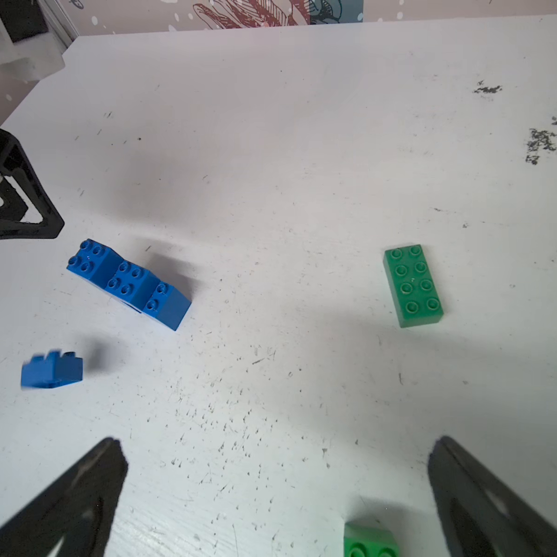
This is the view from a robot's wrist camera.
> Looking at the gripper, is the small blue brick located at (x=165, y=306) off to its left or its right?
left
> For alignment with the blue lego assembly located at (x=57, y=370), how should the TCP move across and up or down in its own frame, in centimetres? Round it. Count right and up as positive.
[-19, -10]
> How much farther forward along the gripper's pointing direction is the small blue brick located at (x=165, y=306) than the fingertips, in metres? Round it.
0.19
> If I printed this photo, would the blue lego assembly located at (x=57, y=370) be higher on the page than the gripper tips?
yes
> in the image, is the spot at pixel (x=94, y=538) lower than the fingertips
yes
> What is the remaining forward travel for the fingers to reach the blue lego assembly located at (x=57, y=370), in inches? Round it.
5
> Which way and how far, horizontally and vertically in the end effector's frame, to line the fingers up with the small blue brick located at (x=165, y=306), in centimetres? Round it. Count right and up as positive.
[-11, -7]
